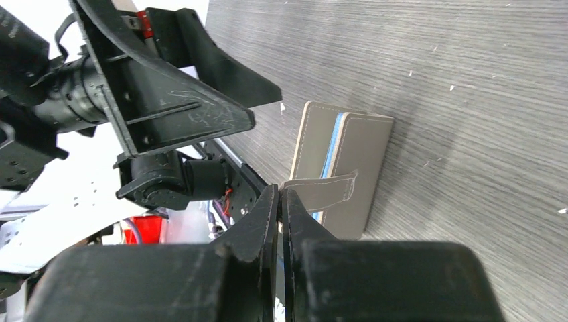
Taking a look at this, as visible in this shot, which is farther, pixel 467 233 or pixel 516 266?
pixel 467 233

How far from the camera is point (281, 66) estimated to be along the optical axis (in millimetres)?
355

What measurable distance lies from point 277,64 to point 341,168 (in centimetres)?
21.4

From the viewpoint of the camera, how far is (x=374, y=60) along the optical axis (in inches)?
9.77

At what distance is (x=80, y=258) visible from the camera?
1.31 inches

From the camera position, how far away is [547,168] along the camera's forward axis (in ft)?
0.515

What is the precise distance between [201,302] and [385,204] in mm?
227

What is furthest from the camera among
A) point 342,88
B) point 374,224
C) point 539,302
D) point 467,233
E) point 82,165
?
point 82,165

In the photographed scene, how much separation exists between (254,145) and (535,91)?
308 millimetres

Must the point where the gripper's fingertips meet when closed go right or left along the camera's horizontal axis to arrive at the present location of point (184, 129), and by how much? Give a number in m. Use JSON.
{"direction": "left", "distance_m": 0.065}

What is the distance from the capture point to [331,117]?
198mm

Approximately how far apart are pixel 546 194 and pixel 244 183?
1.056ft

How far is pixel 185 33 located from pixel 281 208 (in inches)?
8.59

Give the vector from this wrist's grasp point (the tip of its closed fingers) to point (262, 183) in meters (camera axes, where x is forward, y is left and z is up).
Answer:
(0.243, 0.029, -0.012)

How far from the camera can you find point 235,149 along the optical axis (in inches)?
17.78

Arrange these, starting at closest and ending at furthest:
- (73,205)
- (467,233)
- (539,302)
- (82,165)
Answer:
(539,302) < (467,233) < (73,205) < (82,165)

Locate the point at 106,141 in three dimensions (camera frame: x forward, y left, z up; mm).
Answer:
(630, 392, 46)

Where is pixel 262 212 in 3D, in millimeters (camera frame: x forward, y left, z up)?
(106, 9, -19)

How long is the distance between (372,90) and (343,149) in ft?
0.288

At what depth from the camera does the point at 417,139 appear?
0.217 m

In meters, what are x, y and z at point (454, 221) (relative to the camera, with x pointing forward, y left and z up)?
(0.195, -0.114, -0.040)

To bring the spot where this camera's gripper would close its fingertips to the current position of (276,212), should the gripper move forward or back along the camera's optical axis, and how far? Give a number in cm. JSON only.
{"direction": "back", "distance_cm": 3.5}

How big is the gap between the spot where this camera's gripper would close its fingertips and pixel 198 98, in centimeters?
8.6

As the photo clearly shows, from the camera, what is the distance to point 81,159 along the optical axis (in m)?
0.618

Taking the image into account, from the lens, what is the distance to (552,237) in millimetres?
155

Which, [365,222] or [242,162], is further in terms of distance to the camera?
[242,162]

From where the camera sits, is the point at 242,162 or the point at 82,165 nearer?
the point at 242,162
